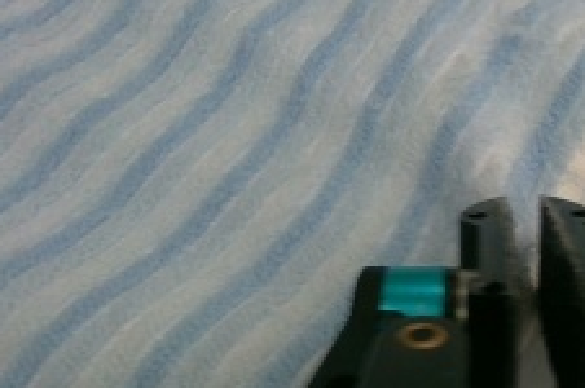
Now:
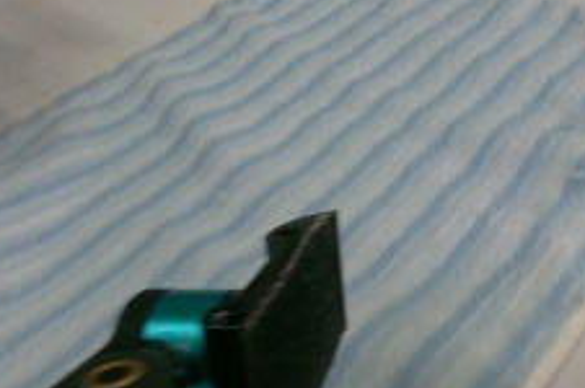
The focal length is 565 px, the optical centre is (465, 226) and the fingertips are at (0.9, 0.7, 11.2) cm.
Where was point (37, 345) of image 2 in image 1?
out of view
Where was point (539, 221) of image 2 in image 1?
[454, 109]
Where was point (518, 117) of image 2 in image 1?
out of view
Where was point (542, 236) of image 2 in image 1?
[459, 139]
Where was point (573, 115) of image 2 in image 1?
out of view
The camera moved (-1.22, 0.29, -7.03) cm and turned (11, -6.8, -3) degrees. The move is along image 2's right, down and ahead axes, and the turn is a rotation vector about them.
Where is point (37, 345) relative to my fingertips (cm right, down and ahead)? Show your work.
In image 1: out of view, so can't triangulate
Depth by eye: about 17.9 cm
Right of the camera = (x - centre x) * depth / focal length = (37 - 465) * 17.9 / 565 = -13.6 cm
Down from the camera = (y - centre y) * depth / focal length = (345 - 226) * 17.9 / 565 = 3.8 cm
Offset = (right, down, depth) - fingertips = (-13.6, 3.8, 17.9) - (0.9, 0.7, 11.2) = (-14.5, 3.1, 6.7) cm
If I closed now, would that point be between the fingertips? no
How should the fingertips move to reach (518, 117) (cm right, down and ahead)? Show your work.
In image 1: out of view, so can't triangulate
Depth by eye: about 23.6 cm
Right of the camera = (x - centre x) * depth / focal length = (518 - 465) * 23.6 / 565 = 2.2 cm
Down from the camera = (y - centre y) * depth / focal length = (117 - 226) * 23.6 / 565 = -4.6 cm
Offset = (right, down, depth) - fingertips = (2.2, -4.6, 23.6) - (0.9, 0.7, 11.2) = (1.3, -5.3, 12.4) cm
If I closed now, would that point be between the fingertips? no
